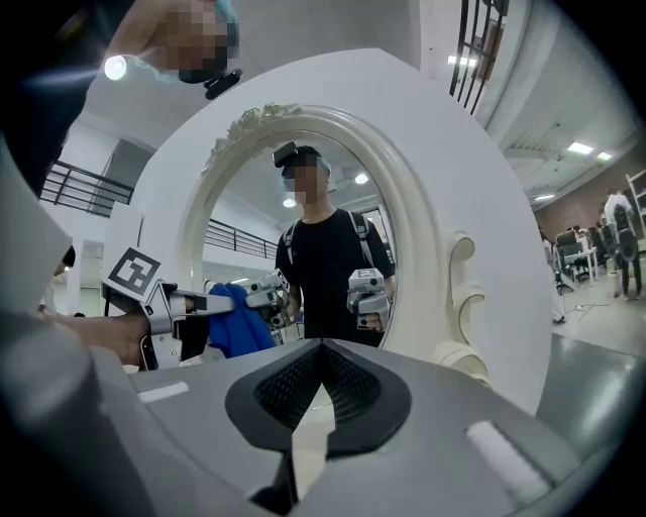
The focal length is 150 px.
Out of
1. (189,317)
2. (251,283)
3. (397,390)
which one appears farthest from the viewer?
(251,283)

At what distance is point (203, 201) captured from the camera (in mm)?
306

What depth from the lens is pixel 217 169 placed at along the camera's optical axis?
0.970 ft

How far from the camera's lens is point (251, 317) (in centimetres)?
22.8

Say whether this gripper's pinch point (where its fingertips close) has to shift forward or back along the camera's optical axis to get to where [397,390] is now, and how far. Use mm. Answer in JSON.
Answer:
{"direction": "back", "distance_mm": 60}

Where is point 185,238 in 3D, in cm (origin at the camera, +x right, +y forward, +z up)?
(-33.7, 29.8, 5.5)

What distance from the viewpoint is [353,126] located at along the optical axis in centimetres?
20.0

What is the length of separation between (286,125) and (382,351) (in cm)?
40.6

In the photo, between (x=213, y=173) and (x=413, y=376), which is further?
(x=213, y=173)

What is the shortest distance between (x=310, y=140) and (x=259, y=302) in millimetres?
338

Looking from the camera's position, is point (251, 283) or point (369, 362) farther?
point (251, 283)

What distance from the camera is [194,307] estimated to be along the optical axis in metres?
0.16

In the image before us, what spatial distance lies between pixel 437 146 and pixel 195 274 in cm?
56.8

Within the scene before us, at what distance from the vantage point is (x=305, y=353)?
0.274ft

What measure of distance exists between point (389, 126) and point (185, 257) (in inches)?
19.99

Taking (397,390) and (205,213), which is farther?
(205,213)

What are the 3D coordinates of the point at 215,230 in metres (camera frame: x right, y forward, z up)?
(-2.851, 3.538, 0.818)

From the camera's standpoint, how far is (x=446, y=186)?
0.571ft

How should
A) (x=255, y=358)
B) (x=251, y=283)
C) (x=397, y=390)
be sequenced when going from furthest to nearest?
1. (x=251, y=283)
2. (x=255, y=358)
3. (x=397, y=390)

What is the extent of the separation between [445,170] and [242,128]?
1.387 feet

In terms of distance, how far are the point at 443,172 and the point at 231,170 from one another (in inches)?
17.40

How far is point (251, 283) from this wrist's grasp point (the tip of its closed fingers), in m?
0.22

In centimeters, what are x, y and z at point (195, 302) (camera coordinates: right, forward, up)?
(-16.7, 16.3, -5.4)

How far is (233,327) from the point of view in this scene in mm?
203

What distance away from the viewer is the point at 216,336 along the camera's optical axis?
7.19 inches

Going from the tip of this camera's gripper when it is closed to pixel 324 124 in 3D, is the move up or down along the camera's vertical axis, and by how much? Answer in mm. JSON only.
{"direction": "up", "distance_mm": 309}

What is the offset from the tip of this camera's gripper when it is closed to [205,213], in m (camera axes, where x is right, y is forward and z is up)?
(-0.284, 0.209, 0.172)
